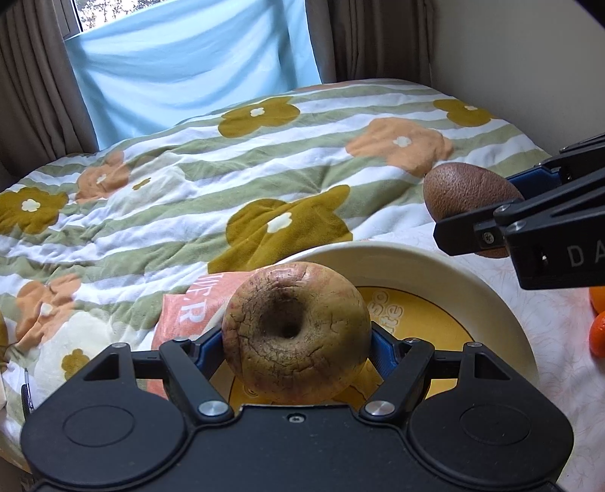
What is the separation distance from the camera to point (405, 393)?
0.217 ft

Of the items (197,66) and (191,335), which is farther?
(197,66)

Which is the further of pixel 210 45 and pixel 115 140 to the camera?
pixel 115 140

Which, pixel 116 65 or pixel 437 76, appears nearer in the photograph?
pixel 116 65

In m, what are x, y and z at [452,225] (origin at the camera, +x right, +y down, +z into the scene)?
(0.070, -0.017, 0.113)

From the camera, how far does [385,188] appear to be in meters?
0.53

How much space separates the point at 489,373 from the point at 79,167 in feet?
4.28

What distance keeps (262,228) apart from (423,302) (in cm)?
37.2

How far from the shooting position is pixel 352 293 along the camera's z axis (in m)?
0.12

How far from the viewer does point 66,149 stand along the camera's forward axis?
90.6cm

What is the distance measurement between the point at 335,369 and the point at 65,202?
41.39 inches

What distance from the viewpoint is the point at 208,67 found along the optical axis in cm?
101.9

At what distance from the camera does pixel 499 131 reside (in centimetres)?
61.2

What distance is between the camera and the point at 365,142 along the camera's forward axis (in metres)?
0.67

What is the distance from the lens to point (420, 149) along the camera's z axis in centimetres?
61.7

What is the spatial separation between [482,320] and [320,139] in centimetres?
66.2

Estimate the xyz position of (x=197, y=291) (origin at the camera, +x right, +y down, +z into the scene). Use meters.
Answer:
(-0.084, 0.024, 0.227)

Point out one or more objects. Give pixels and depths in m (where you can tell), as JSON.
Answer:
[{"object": "kiwi", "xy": [467, 191], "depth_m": 0.111}, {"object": "pink printed bag", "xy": [189, 314], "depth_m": 0.199}, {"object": "striped floral blanket", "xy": [227, 170], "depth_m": 0.671}, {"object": "wrinkled yellow-brown apple", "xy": [296, 327], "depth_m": 0.115}, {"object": "white patterned cloth", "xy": [548, 321]}]
